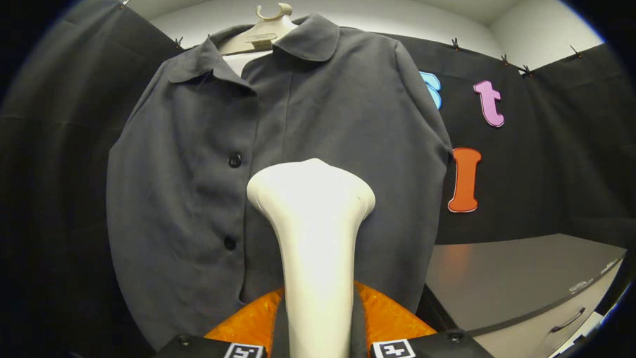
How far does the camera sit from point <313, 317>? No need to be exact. The distance between the lens and point <313, 317> is 0.09 meters.
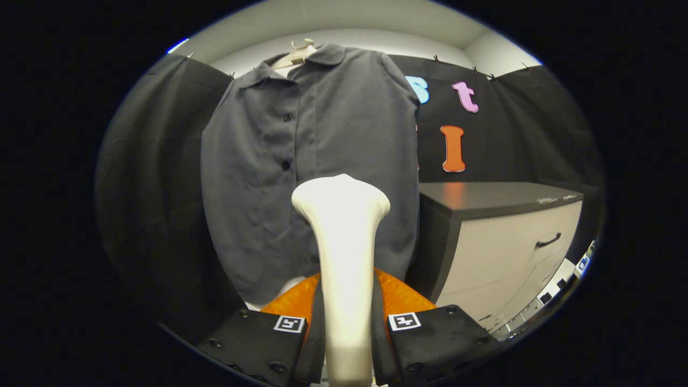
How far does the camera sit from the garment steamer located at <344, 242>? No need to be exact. The distance between the lens and the garment steamer located at <344, 242> is 0.12 meters.
